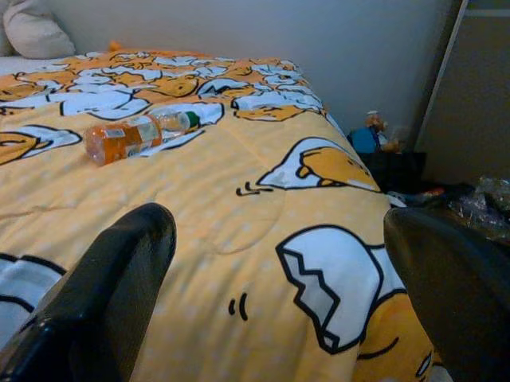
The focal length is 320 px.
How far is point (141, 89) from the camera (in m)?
0.70
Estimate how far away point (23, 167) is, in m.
0.40
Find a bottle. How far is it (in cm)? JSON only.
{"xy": [110, 142], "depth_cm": 41.7}
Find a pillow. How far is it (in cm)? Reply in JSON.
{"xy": [46, 36], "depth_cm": 119.5}
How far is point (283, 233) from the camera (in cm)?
31.3
